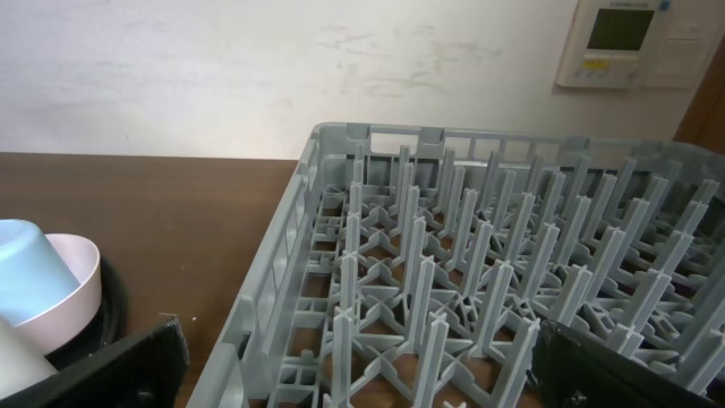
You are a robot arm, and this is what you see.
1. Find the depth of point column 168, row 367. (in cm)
8.6 centimeters
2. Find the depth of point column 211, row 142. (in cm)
60.7 centimeters
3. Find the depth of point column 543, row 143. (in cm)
47.2 centimeters
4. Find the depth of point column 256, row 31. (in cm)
52.6 centimeters
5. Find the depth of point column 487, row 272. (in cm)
34.4 centimeters
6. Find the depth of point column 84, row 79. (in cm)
55.3 centimeters
